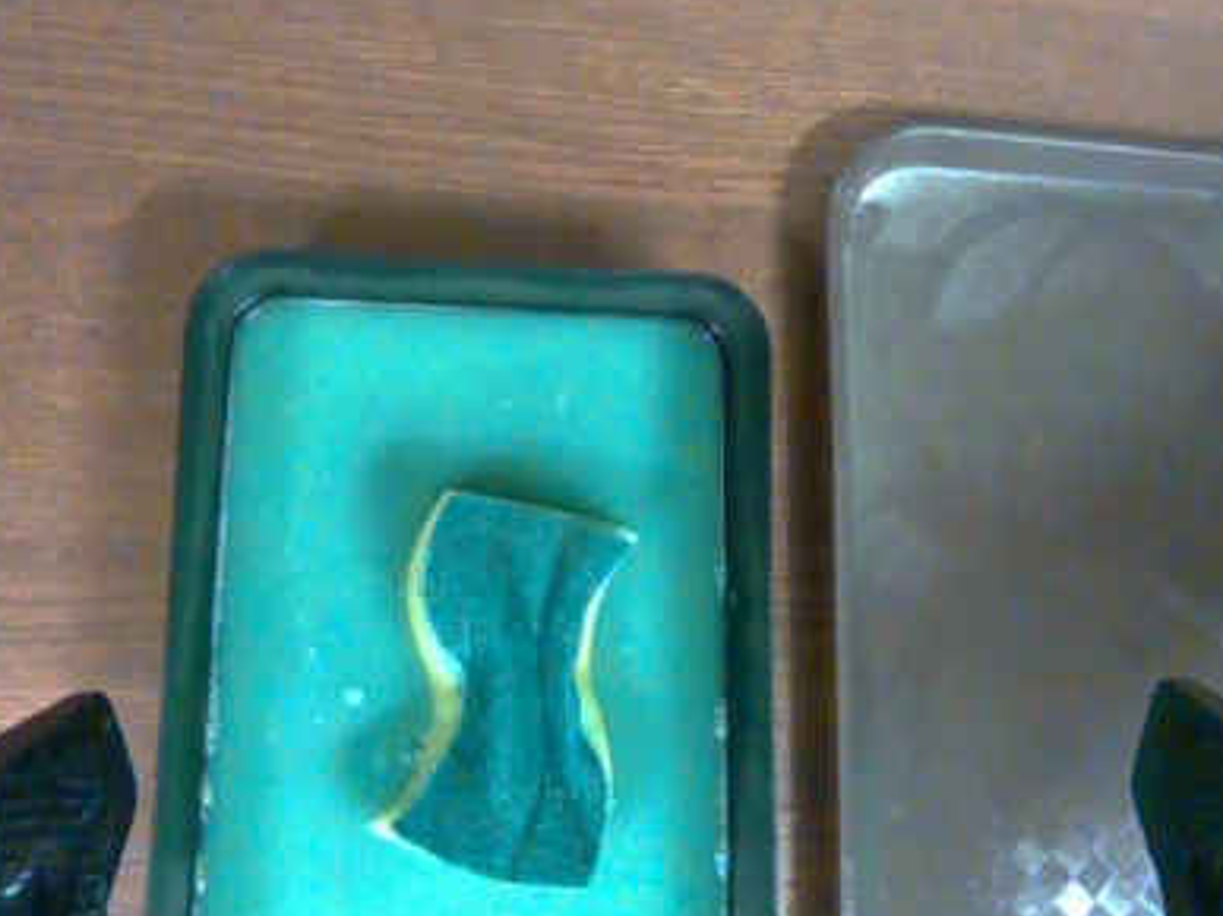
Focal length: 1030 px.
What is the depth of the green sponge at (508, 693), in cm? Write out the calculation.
Real span ≈ 11.4 cm
Edges: (486, 872), (532, 505)
Span in the image = √((532 - 486)² + (872 - 505)²) = 370 px
Distance from the camera = focal length × real span / span in the image = 1030 × 11.4 / 370 = 31.7 cm
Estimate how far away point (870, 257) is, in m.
0.412
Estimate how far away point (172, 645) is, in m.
0.309
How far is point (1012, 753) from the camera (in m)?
0.384
